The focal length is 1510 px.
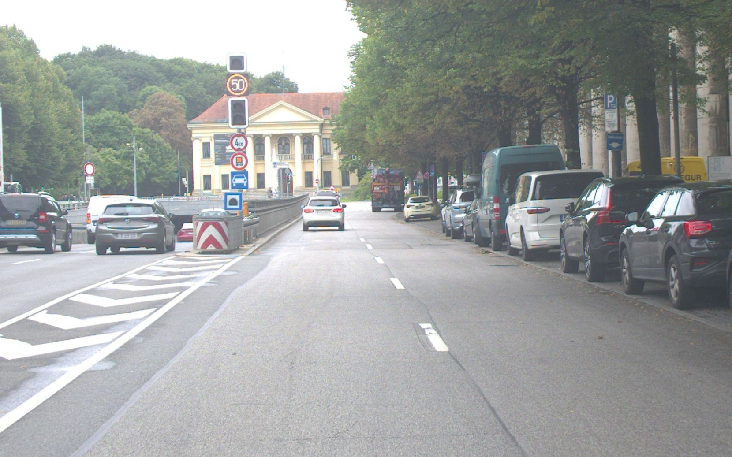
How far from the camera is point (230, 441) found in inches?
364

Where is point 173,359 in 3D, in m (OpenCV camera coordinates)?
(-1.77, 1.20, 13.89)

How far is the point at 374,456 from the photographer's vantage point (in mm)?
8727

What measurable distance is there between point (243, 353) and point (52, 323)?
14.2 feet

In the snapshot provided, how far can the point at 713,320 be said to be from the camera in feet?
58.5

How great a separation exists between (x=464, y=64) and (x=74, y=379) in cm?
2010

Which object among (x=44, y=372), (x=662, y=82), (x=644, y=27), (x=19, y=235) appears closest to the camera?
(x=44, y=372)

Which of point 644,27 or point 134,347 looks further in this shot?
point 644,27

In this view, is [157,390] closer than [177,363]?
Yes

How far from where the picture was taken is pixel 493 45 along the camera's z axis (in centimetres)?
3156

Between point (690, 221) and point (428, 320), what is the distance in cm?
344

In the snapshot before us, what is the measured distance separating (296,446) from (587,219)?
17.3 metres

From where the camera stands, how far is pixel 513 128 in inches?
2521

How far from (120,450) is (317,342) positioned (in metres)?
6.61

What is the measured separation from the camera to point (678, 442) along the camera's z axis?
9246mm

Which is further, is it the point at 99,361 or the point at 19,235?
the point at 19,235

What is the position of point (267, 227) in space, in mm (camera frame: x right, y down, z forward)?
(-3103, -41, 47448)

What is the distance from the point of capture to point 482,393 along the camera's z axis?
11.3 metres

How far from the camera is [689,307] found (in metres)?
18.2

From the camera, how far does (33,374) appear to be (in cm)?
1262

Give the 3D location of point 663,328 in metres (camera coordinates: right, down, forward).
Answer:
(3.28, 1.10, 16.66)

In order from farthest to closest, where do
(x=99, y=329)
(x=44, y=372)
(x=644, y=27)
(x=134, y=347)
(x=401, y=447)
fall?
(x=644, y=27) > (x=99, y=329) > (x=134, y=347) > (x=44, y=372) > (x=401, y=447)

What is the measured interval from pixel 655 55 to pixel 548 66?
11.1 m
